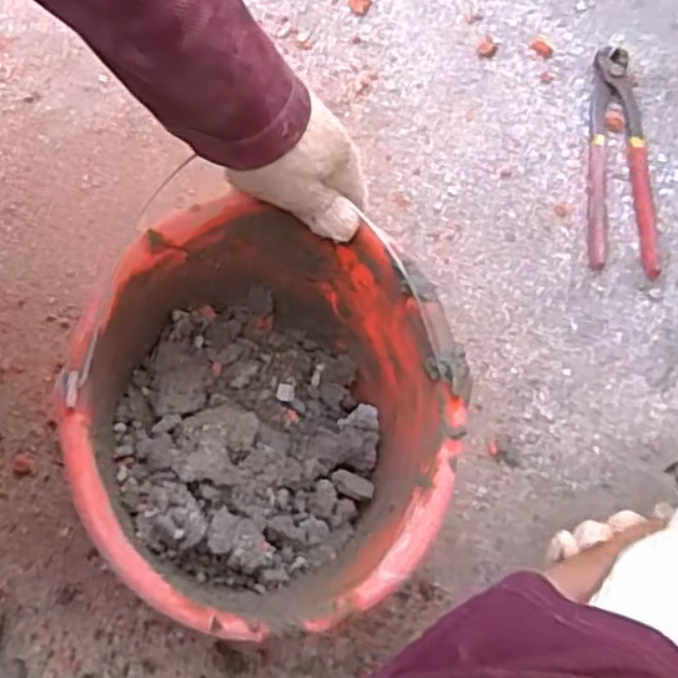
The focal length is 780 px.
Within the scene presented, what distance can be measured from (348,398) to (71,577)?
23.5 centimetres

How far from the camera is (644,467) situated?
0.635 m

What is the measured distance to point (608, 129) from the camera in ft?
2.365

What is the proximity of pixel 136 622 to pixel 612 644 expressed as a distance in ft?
1.019

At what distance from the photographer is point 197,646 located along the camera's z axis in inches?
21.91

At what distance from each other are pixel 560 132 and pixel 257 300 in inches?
13.45

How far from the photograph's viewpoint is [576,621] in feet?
1.407

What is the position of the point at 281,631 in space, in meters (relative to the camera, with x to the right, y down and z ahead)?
(-0.032, 0.148, 0.420)

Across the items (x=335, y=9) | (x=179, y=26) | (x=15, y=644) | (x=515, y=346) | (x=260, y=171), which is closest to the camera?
(x=179, y=26)

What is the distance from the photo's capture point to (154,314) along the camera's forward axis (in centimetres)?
50.9

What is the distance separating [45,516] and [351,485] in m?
0.230

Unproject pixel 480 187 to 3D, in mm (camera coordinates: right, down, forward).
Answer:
(120, -135, 689)

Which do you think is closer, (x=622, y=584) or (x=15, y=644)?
(x=622, y=584)

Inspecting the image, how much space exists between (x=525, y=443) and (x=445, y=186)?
0.736 feet

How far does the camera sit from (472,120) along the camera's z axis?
0.710 meters

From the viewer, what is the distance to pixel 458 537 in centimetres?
60.5

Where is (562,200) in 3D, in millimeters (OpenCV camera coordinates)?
(190, -124, 694)

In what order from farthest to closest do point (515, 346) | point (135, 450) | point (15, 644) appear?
1. point (515, 346)
2. point (15, 644)
3. point (135, 450)

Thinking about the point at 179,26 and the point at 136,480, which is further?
the point at 136,480

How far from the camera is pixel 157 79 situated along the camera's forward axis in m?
0.363

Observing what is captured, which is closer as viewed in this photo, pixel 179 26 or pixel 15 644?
pixel 179 26

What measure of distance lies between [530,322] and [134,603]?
0.375 meters

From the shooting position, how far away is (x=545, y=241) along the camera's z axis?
0.682 metres
